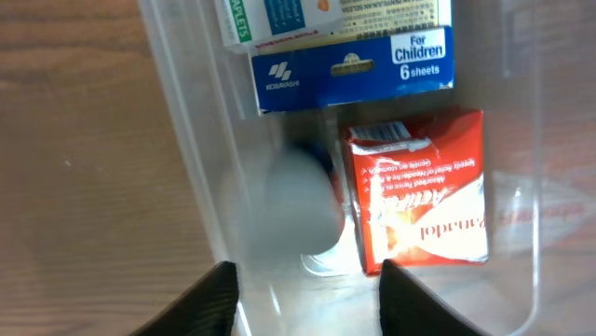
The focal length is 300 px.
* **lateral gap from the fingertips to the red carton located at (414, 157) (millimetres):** right: 56
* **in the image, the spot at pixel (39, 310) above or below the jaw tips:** below
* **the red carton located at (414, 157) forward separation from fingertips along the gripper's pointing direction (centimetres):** 6.3
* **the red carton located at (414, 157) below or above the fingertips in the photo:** above
